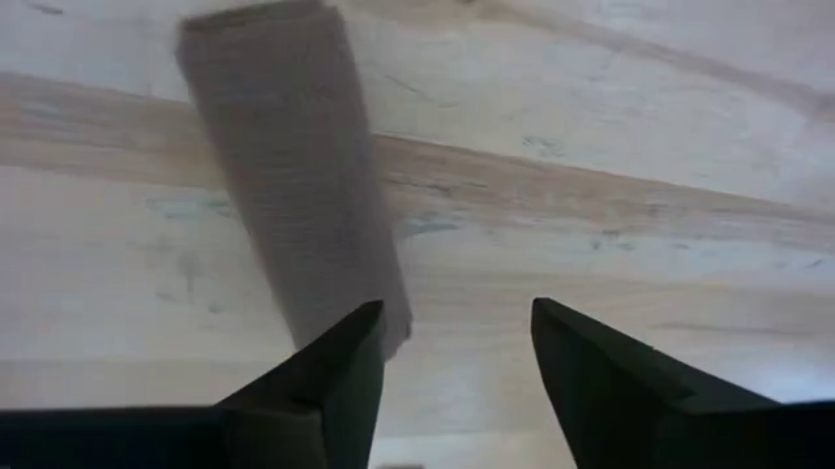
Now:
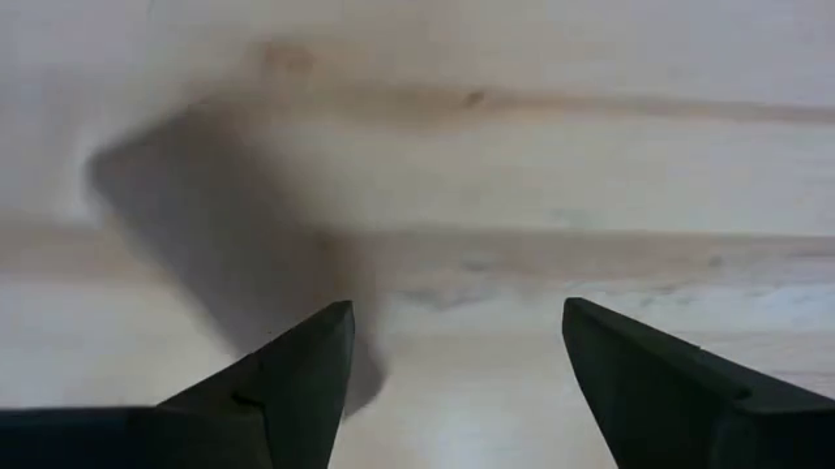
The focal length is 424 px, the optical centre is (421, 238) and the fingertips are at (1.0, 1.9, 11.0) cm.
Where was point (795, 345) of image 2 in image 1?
[709, 298]
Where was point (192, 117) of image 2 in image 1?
out of view
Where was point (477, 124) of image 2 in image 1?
[469, 25]
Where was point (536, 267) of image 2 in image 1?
[506, 197]
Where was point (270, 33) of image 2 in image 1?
out of view
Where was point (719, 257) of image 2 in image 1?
[657, 206]
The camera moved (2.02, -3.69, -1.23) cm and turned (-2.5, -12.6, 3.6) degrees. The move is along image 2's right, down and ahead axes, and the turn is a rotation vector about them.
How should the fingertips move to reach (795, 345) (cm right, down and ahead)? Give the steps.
In image 1: (709, 298)
Lens distortion: small
With the camera's turn undone = (709, 298) rotated by (2.5, 12.6, -3.6) degrees = (874, 264)
Shift in y = 264 - 345 = -81 px
Pixels from centre = 264 - 238 = 26 px
Depth = (focal length * move down - pixels from centre * move ahead) / shift = (424 * (-3.69) - 26 * (-1.23)) / (-81) = (-1564.56 - (-31.98)) / (-81) = -1532.58 / (-81) = 18.9 cm
Right of the camera: about 16.9 cm
Down from the camera: about 4.9 cm
Offset = (right, down, depth) - fingertips = (16.9, 4.9, 18.9) - (1.0, 1.9, 11.0) = (15.9, 3.0, 7.9) cm
Would closing now pinch that exact spot? no
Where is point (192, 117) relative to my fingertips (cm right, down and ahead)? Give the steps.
In image 1: out of view, so can't triangulate
Estimated depth: about 12.8 cm
Right of the camera = (x - centre x) * depth / focal length = (192 - 421) * 12.8 / 424 = -6.9 cm
Down from the camera = (y - centre y) * depth / focal length = (117 - 238) * 12.8 / 424 = -3.7 cm
Offset = (right, down, depth) - fingertips = (-6.9, -3.7, 12.8) - (1.0, 1.9, 11.0) = (-7.9, -5.6, 1.8) cm
Would closing now pinch that exact spot? no
